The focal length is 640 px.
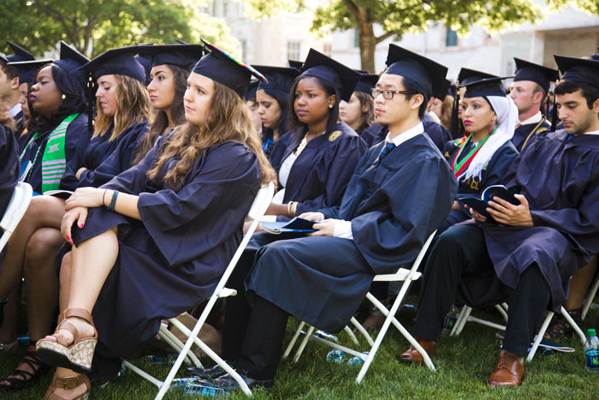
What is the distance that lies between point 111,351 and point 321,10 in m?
14.6

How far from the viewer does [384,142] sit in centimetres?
405

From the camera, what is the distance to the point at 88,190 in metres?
3.13

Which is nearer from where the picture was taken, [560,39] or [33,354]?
[33,354]

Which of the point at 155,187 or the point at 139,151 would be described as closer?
the point at 155,187

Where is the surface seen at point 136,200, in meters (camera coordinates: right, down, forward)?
(-0.80, 0.00, 3.13)

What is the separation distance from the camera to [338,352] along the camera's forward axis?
4035mm

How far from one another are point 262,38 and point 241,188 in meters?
33.4

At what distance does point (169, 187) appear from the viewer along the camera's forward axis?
3.40m

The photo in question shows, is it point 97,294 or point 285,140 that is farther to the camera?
point 285,140

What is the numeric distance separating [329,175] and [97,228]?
6.71 ft

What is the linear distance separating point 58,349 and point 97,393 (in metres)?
0.67

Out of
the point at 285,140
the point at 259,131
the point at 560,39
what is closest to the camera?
the point at 285,140

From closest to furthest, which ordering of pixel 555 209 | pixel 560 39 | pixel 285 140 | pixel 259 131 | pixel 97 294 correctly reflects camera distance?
pixel 97 294
pixel 555 209
pixel 285 140
pixel 259 131
pixel 560 39

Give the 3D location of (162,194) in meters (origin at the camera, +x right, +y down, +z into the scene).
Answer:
(-0.68, -0.03, 3.18)

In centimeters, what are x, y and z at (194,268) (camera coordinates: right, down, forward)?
(-52, 34, 321)

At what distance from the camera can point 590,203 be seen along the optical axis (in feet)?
13.7

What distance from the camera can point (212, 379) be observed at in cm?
339

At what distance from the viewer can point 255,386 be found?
3.30 metres

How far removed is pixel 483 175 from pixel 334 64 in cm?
141

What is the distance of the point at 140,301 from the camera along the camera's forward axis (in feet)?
10.1

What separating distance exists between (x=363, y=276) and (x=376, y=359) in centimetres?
68

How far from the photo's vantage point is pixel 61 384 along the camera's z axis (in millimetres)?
2943
